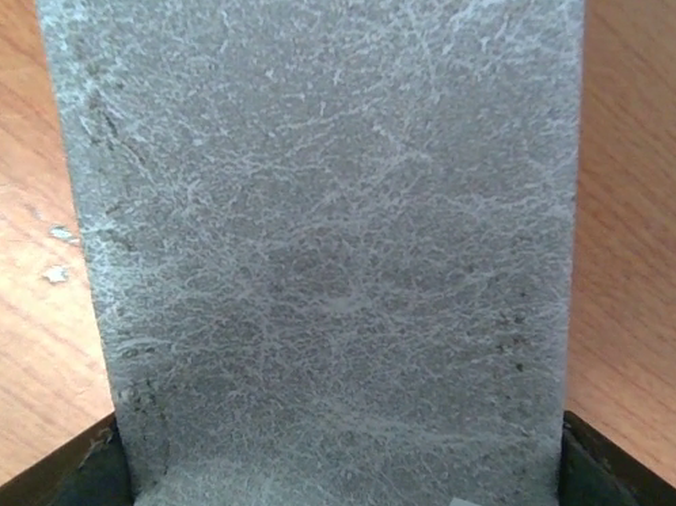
(1) For the surface at (x=110, y=193) and the surface at (x=600, y=320), whose distance to the camera is larger?
Solution: surface at (x=600, y=320)
(2) Work out how far the surface at (x=435, y=201) is from the camera's viewpoint. Measure in inches. Just the number.
Solution: 2.6
(3) How far from the camera would you say the surface at (x=247, y=432) is (inches)? Just the number.
Solution: 3.0
(4) How far into the scene is the surface at (x=387, y=402), counting from the camera (inches)? Just the number.
Solution: 2.9
